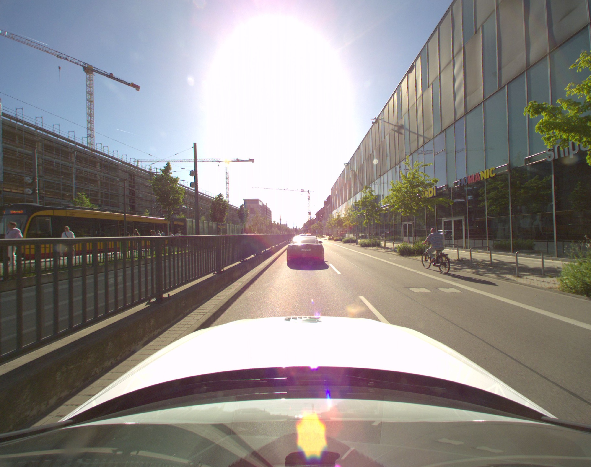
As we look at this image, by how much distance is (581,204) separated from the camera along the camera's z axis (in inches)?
976

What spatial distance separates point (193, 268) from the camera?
15.0 ft

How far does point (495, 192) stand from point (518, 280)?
41.0ft

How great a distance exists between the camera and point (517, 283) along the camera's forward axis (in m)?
6.70

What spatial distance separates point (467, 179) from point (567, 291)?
11.1 m

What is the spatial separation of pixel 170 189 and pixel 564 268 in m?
19.3

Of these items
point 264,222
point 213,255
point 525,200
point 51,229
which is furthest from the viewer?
point 264,222

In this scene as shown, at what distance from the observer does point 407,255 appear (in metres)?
14.7

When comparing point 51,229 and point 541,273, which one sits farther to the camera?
point 51,229

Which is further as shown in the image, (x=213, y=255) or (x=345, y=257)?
(x=345, y=257)

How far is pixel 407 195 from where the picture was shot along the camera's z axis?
14.9 meters

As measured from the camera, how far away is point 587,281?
5.17 m

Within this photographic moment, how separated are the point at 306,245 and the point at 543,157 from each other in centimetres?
1161

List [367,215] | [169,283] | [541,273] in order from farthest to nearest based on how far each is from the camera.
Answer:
[367,215] > [541,273] > [169,283]

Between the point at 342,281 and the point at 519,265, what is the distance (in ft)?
25.9

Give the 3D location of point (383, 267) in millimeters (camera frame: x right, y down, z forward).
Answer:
(3762, 1575, 9911)

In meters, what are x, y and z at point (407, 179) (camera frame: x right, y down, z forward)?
(7.20, -3.46, 14.76)

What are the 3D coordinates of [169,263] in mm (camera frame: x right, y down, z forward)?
(-2195, 522, 3744)

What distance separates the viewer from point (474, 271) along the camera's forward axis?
8588 mm

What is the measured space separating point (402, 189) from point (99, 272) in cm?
1542

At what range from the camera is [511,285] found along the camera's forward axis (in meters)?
6.38

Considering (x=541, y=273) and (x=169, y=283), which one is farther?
(x=541, y=273)

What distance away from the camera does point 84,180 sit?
5335 centimetres
